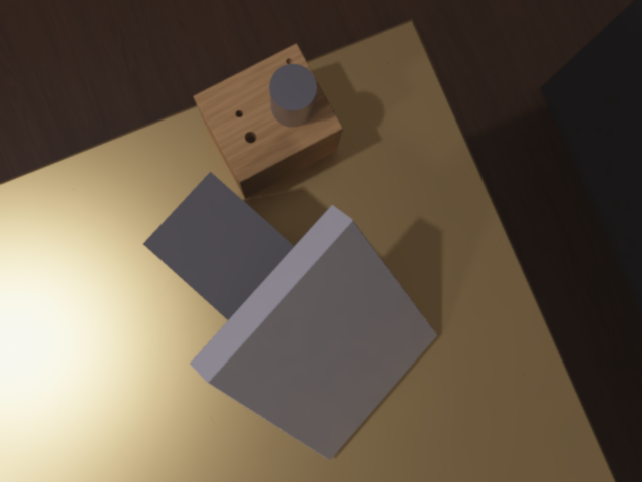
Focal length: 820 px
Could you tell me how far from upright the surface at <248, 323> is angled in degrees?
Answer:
56°.
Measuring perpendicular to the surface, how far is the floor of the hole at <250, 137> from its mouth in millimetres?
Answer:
15 millimeters.
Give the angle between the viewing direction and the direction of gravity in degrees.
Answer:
6°.
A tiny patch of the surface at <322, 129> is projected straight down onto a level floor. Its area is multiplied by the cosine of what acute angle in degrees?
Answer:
0°.
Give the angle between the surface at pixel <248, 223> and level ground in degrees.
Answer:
0°.
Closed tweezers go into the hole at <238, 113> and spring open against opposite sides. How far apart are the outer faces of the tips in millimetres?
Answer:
5 millimeters.
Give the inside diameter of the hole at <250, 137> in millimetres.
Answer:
8 millimeters.
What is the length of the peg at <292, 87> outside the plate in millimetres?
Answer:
42 millimeters.
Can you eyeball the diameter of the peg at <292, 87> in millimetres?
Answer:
29 millimeters.
